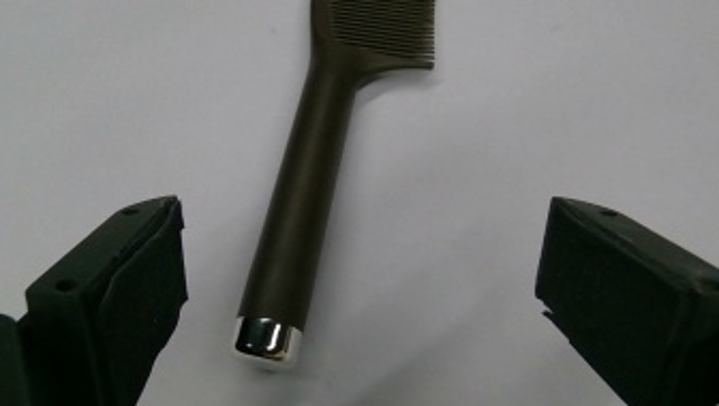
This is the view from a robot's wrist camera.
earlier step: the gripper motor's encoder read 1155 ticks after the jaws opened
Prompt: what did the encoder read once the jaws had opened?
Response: it read 1155 ticks.

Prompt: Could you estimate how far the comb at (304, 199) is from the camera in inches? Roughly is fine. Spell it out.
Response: five inches

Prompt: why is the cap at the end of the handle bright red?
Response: it's not red, it's shiny silver

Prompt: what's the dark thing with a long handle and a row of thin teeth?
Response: a comb

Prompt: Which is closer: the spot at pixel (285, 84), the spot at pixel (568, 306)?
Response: the spot at pixel (568, 306)

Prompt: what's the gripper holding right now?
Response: nothing, it's empty

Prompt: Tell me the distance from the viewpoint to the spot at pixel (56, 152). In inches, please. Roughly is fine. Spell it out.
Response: seven inches

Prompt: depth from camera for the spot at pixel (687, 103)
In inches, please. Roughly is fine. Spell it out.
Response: seven inches

